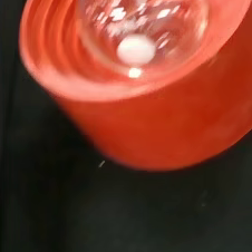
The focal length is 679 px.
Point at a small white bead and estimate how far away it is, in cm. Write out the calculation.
Position in the image: (134, 49)
Edge pixels: (117, 50), (154, 50)
Size in pixels = 154 - 117 = 37 px
True size: about 1.3 cm
Depth = focal length * true size / size in pixels = 679 * 1.3 / 37 = 23.9 cm
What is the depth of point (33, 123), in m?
0.291
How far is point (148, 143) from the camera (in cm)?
24.2
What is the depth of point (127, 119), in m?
0.231
